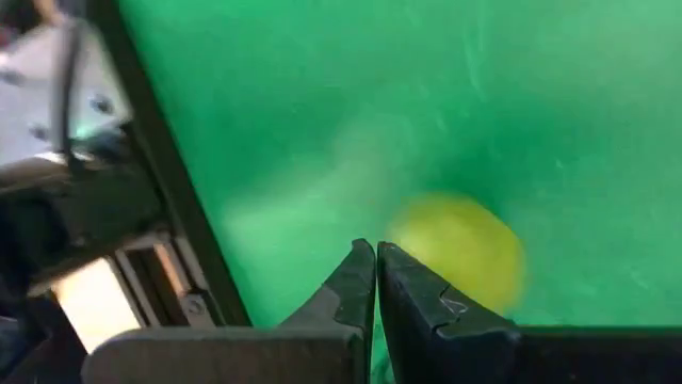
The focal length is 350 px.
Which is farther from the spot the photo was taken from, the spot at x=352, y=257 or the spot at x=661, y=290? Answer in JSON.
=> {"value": "spot at x=661, y=290"}
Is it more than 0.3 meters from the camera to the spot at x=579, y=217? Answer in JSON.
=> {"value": false}
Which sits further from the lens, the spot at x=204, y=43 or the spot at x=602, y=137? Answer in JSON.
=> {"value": "spot at x=204, y=43"}
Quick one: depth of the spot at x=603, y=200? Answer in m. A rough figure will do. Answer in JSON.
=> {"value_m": 0.13}
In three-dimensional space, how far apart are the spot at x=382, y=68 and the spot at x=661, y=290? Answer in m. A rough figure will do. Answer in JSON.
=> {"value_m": 0.15}
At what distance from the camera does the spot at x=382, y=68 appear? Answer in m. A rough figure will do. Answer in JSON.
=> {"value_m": 0.15}
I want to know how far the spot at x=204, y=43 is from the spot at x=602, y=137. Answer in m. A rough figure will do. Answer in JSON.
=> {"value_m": 0.18}
